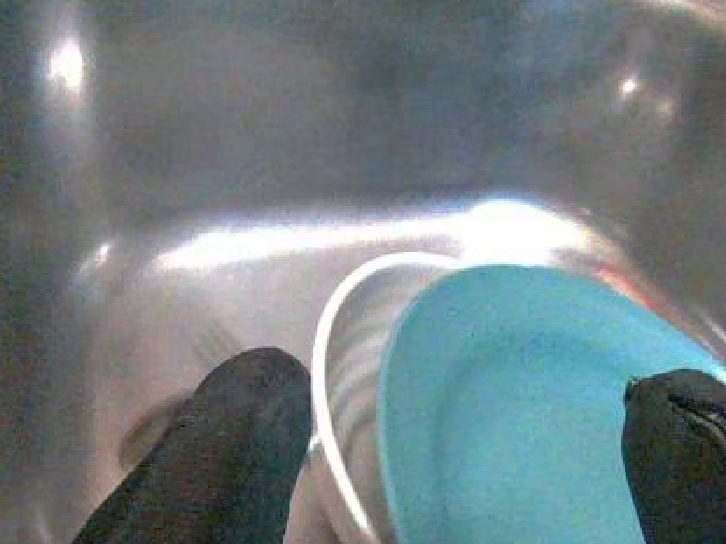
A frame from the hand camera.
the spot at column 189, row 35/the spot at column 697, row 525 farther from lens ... spot at column 189, row 35
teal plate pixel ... column 544, row 490
